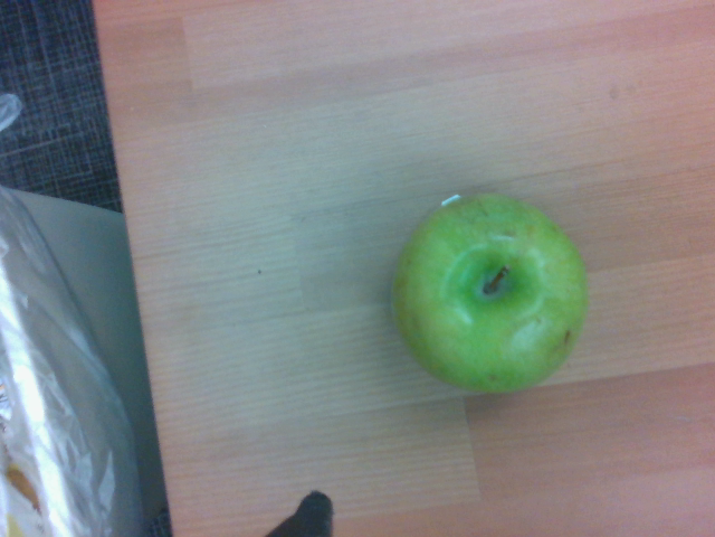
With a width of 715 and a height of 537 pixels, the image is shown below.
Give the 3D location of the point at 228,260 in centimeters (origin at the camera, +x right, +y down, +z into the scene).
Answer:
(-5.4, -0.1, 27.8)

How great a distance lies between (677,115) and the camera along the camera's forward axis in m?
0.27

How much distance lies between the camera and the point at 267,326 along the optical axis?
0.912ft

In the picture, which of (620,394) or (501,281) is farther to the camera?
(620,394)

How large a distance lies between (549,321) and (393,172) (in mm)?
90

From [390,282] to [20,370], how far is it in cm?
21.9

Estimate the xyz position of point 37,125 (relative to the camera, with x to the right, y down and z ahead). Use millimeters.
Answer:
(-404, -171, 860)

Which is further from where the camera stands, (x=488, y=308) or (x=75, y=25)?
(x=75, y=25)

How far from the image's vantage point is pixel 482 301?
0.23 meters

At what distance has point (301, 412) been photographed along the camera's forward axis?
27.8 centimetres

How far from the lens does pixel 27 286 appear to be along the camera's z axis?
38.8 centimetres

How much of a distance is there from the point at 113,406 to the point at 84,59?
0.58 metres

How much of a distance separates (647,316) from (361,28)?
0.16 metres

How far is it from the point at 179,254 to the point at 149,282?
0.02 metres

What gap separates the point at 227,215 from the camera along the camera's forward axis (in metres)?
0.28

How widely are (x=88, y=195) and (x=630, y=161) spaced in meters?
0.73

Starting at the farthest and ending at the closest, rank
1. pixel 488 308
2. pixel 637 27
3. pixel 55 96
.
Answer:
1. pixel 55 96
2. pixel 637 27
3. pixel 488 308

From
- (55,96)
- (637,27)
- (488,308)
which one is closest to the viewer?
(488,308)

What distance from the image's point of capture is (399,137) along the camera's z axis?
0.28 metres

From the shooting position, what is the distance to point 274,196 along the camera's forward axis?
0.28 meters

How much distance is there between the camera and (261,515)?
0.28 m

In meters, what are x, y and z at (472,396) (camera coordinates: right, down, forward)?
(0.046, 0.055, 0.276)

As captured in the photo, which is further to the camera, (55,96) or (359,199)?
(55,96)
